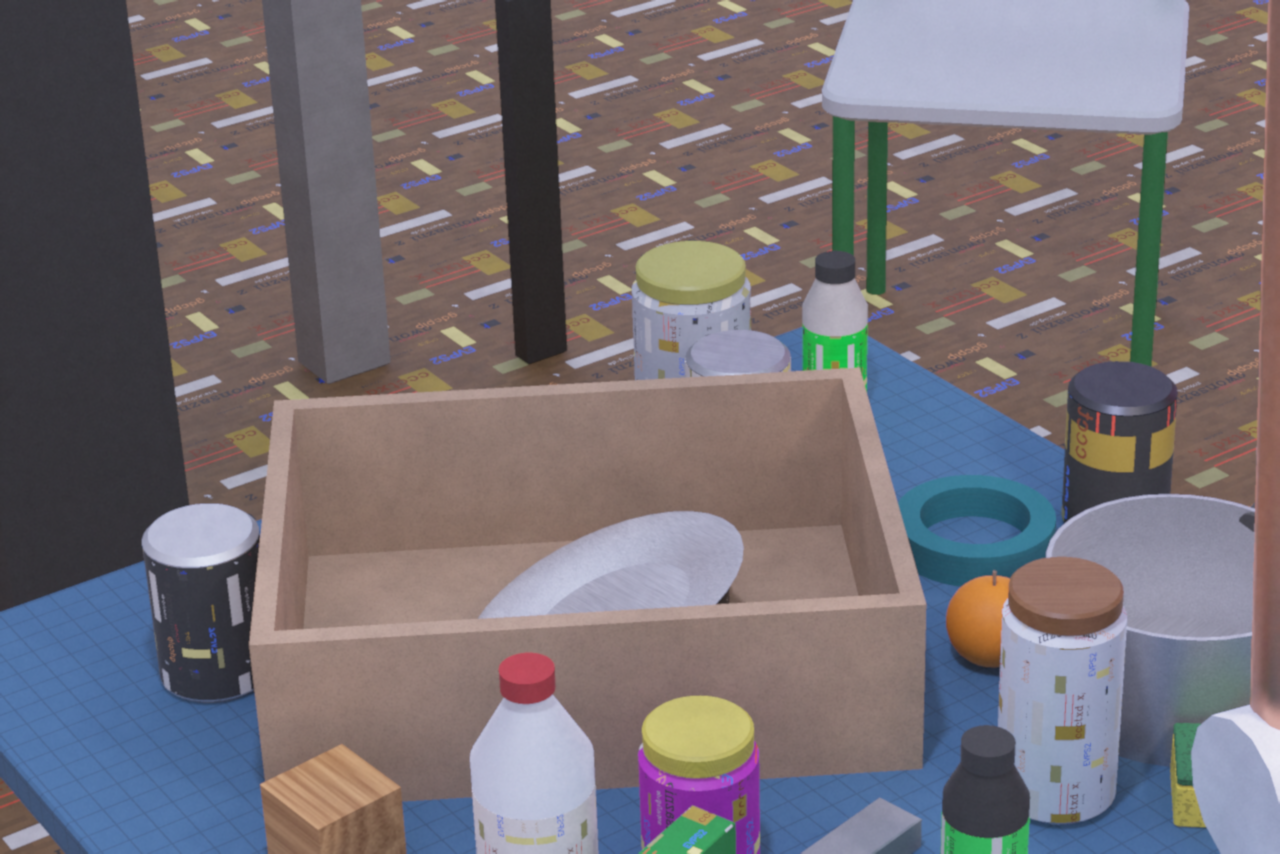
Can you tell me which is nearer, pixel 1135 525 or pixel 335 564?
pixel 1135 525

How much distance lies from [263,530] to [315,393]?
2041 mm

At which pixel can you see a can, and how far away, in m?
(1117, 435), 1.898 m

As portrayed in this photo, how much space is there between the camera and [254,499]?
11.655 ft

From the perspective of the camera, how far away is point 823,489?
77.16 inches

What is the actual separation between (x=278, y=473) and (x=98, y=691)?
0.602 ft

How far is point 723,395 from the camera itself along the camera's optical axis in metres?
1.918

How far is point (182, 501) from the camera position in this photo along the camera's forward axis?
10.929 ft

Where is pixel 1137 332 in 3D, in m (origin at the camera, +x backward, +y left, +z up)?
(-3.531, -0.624, 0.119)

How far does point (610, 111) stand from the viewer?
4.610m

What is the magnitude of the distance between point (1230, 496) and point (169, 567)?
6.593 feet

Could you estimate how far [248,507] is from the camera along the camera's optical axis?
3536 mm

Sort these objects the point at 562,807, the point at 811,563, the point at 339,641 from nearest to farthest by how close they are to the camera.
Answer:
the point at 562,807
the point at 339,641
the point at 811,563

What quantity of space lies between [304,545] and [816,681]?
0.417 m

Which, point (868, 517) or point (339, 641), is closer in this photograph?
point (339, 641)

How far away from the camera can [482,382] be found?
3806 mm

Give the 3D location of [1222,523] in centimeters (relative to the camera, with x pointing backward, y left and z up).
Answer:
(-181.5, -37.6, -6.2)

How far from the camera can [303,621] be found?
74.12 inches
